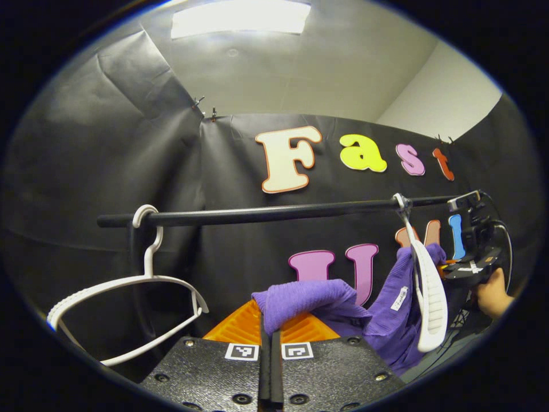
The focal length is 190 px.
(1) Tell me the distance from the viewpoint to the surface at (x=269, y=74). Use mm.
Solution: Approximately 1409 mm
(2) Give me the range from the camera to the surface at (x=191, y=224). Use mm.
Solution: Approximately 180 mm
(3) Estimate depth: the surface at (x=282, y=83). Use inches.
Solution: Approximately 61 in
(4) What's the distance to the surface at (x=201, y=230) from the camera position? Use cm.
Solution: Approximately 52 cm
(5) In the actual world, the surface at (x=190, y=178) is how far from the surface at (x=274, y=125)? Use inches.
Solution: Approximately 20 in
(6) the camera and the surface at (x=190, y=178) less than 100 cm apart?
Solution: Yes
